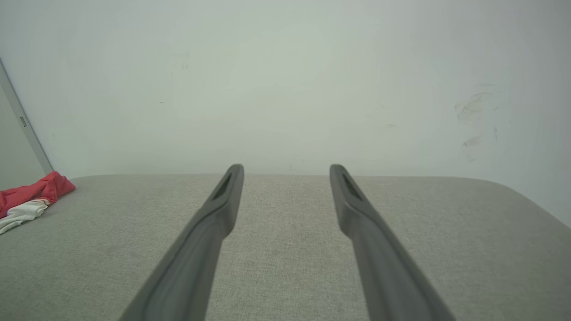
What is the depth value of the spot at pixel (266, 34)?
0.533 m
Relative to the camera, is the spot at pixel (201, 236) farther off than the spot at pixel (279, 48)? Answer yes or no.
No
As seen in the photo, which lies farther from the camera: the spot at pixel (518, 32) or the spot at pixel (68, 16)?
The spot at pixel (68, 16)
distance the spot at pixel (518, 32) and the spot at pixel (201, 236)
0.726 m
